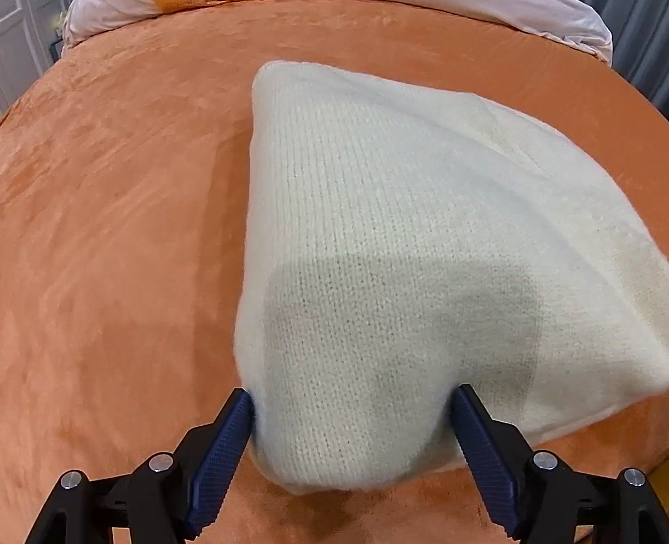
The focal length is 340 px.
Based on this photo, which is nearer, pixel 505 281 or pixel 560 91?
pixel 505 281

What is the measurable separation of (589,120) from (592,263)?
0.422m

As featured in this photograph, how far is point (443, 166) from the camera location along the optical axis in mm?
136

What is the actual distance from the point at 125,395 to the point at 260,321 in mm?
111

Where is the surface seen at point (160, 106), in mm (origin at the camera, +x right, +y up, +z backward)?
(-197, 192, -315)

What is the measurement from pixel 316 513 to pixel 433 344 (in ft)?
0.324

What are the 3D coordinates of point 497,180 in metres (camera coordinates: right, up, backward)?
(0.078, 0.046, -0.145)

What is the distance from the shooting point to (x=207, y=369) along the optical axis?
163mm

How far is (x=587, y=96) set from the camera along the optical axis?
1.426ft

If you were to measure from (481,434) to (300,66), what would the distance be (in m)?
0.226

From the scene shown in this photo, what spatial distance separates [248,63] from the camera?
0.368 meters

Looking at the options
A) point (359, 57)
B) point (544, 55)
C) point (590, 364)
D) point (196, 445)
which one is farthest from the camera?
point (544, 55)

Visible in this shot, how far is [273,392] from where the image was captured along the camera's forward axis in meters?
0.101

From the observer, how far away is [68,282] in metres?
0.189

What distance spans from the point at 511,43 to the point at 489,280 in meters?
0.754

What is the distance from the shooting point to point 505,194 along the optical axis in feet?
0.451

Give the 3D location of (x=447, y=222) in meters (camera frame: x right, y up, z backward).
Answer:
(0.041, 0.019, -0.118)

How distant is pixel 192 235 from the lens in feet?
0.692

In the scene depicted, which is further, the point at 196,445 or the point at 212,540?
the point at 212,540

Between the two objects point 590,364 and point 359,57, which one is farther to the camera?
point 359,57

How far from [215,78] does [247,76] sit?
0.042m

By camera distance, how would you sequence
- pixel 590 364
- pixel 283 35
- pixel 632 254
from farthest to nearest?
pixel 283 35 → pixel 632 254 → pixel 590 364

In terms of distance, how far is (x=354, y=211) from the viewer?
4.70 inches
